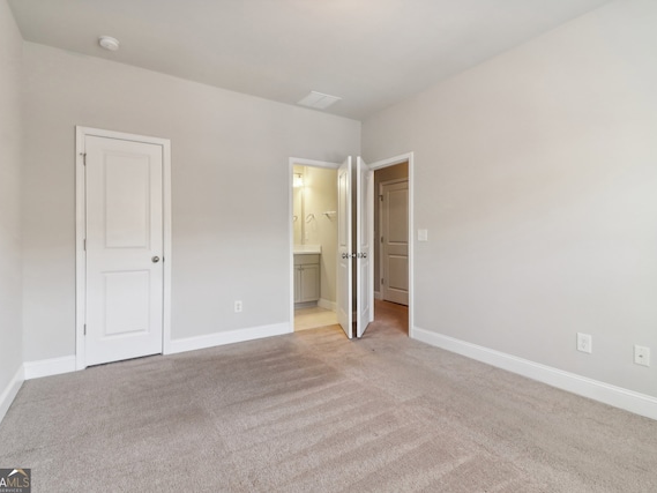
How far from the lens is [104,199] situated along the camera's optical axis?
2.91 metres

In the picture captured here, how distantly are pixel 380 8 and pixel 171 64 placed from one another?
1.91 metres

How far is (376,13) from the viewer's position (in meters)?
2.30

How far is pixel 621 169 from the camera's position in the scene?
2.20 metres

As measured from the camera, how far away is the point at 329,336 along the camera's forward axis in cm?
378

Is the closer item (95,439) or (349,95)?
(95,439)

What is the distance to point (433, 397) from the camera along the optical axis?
91.9 inches

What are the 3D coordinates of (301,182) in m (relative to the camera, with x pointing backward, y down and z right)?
(-5.79, -1.11, -0.47)

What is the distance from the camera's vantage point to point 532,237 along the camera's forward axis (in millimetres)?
2664

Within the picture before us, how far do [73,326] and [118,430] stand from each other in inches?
52.7

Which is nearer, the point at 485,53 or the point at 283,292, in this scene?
the point at 485,53

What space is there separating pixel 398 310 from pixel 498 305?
7.88ft

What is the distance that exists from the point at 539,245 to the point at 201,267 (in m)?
3.07

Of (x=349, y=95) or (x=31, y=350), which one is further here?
(x=349, y=95)

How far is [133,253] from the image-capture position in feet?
9.96

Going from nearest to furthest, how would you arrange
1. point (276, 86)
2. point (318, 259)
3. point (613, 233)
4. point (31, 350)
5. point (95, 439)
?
point (95, 439) → point (613, 233) → point (31, 350) → point (276, 86) → point (318, 259)

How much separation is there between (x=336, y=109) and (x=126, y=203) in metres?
2.55

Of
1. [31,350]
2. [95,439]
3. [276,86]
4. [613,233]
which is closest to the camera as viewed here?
[95,439]

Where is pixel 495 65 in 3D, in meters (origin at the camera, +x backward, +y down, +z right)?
(-2.89, -1.58, 1.46)

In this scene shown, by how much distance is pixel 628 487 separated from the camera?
1496 mm

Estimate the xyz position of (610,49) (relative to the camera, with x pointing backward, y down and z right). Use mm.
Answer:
(-2230, -1326, 1889)

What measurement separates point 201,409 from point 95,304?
150 centimetres

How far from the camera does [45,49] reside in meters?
2.68
